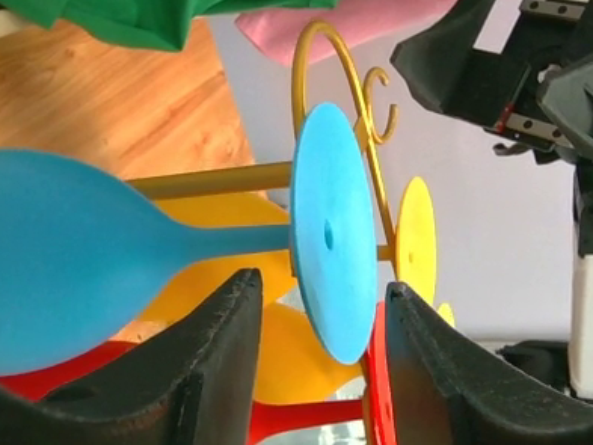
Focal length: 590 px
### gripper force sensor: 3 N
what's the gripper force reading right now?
3 N

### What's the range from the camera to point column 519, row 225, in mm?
861

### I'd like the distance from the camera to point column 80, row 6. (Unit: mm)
453

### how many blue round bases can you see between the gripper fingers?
there is one.

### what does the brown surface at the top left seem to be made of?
it looks like it's made of wood.

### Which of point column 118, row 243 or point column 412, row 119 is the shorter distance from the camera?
point column 118, row 243

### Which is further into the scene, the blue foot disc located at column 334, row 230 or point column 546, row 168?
point column 546, row 168

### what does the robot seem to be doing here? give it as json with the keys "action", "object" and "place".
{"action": "hanging up or taking down", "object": "blue stemmed glass", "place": "gold rack"}

